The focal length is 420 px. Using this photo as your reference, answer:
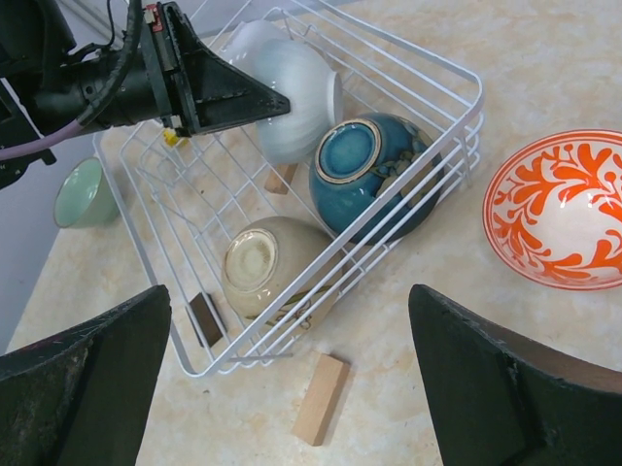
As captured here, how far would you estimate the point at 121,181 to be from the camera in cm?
69.9

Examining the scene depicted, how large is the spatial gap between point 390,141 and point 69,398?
0.305 metres

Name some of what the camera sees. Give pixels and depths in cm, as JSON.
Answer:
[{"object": "dark teal bowl", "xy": [365, 170], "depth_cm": 33.4}, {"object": "beige bowl", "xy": [261, 261], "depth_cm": 35.9}, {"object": "orange-patterned bowl", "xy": [587, 209], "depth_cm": 31.5}]

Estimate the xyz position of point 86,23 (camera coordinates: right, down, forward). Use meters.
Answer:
(-0.433, -0.405, 0.796)

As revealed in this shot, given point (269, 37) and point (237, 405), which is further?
point (269, 37)

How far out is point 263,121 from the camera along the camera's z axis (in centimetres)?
37.7

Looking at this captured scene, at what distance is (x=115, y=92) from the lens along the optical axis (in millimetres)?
308

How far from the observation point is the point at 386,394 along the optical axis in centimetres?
35.4

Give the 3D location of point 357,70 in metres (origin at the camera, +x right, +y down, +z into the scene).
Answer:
(0.055, -0.194, 0.503)

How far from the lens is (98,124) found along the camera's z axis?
1.119 feet

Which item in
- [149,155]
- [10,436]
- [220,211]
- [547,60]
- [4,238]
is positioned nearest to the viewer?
[10,436]

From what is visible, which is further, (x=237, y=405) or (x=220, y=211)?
(x=220, y=211)

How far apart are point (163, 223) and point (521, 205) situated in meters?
0.460

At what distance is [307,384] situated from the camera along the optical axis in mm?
394

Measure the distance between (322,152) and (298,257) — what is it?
9.3 centimetres

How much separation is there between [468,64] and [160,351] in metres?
0.420

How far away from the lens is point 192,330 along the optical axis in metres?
0.493

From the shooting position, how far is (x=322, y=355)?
0.381m
